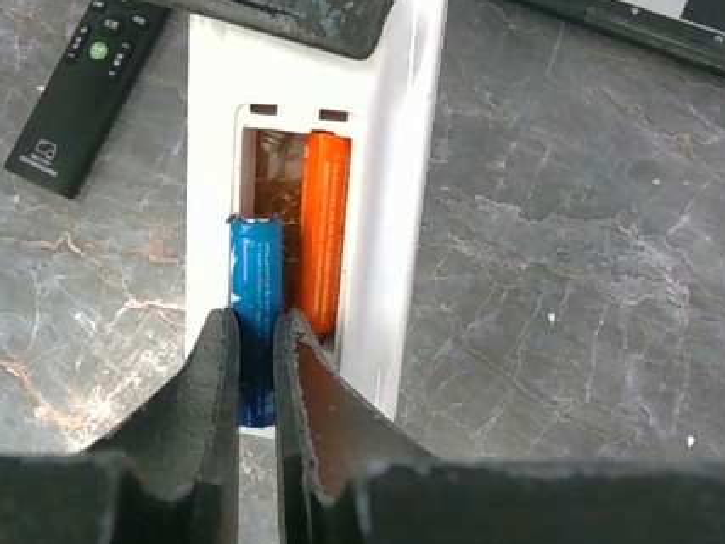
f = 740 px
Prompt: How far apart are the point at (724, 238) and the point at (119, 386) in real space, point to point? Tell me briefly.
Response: About 27.2 centimetres.

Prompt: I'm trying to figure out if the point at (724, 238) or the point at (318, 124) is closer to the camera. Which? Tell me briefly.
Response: Going with the point at (318, 124).

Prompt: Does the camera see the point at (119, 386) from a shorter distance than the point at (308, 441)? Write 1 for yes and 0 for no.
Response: 0

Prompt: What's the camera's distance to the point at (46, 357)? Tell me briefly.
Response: Close to 33.2 centimetres.

